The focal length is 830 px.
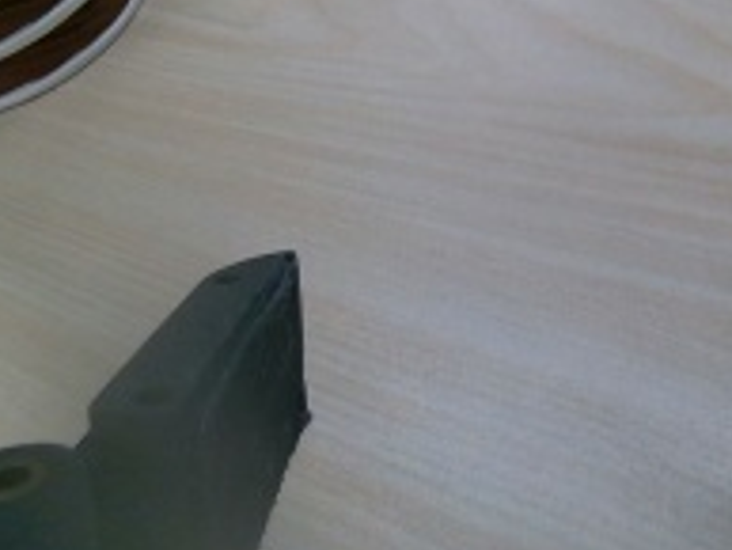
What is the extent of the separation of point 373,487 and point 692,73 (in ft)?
0.376

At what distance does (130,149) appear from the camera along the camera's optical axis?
0.216 meters

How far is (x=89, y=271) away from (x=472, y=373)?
0.094 m

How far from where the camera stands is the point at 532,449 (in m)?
0.145

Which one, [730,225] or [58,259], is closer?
[730,225]

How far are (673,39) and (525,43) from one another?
0.035 meters

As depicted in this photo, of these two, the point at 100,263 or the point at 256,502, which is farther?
the point at 100,263

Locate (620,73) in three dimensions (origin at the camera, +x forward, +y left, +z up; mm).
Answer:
(185, -59, 47)

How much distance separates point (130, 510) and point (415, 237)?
0.371 feet

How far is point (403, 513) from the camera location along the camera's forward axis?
146 mm

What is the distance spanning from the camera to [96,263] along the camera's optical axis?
198 millimetres

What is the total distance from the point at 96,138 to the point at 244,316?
0.150 m

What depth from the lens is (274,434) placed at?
0.307 feet

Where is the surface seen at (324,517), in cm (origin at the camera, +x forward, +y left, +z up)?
(15.0, 0.7, -4.3)

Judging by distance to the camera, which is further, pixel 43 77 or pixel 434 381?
pixel 43 77

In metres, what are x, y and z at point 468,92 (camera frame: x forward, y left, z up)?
(0.194, -0.025, 0.043)

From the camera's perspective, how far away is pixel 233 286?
0.094 meters

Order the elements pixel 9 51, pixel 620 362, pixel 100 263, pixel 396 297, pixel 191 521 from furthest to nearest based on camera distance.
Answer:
pixel 9 51, pixel 100 263, pixel 396 297, pixel 620 362, pixel 191 521

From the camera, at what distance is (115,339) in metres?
0.185

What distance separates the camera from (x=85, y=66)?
23.8cm

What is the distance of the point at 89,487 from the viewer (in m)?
0.067

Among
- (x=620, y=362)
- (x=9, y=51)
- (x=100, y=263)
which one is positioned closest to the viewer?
(x=620, y=362)

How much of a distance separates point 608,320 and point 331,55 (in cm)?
10.5
